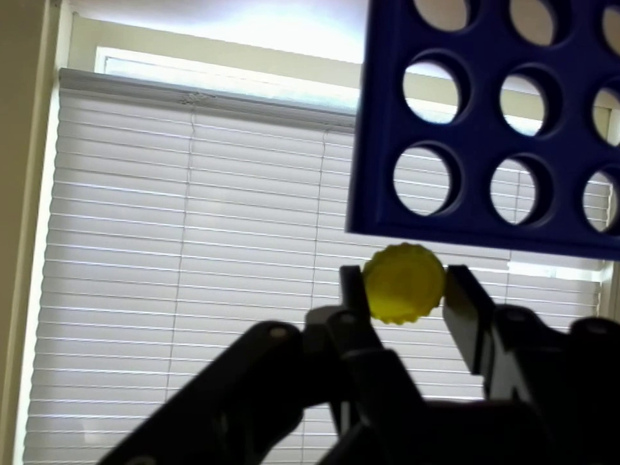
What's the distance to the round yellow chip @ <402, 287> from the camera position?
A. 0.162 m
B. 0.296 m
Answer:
A.
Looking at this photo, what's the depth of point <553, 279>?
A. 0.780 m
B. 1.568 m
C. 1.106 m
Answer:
A.
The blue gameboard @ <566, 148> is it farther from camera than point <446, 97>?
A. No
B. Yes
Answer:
A.
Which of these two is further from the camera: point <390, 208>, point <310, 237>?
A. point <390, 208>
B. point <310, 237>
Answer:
B.
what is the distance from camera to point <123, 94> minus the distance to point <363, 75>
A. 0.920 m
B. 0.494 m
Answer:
B.
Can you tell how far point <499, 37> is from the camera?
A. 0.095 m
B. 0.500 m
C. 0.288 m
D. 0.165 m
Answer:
D.
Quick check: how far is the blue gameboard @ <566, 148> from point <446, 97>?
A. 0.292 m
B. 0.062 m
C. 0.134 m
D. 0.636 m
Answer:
D.
